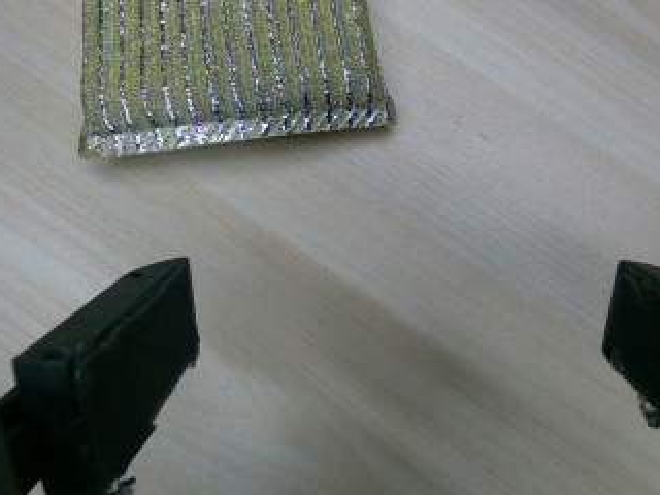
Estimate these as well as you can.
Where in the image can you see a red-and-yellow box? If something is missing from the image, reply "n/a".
n/a
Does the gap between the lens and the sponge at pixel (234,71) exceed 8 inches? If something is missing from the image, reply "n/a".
No
